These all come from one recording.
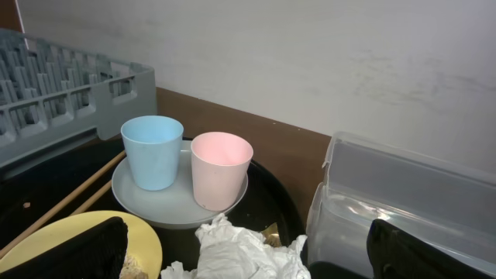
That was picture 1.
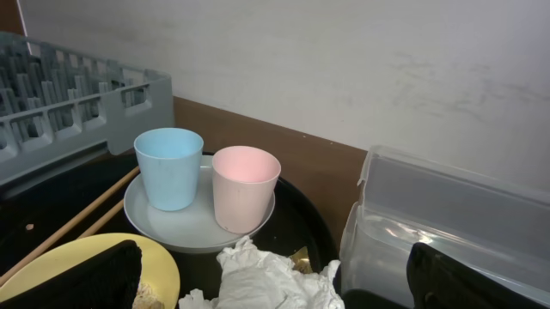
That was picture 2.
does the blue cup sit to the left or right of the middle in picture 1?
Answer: left
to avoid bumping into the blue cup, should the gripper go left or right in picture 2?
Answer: right
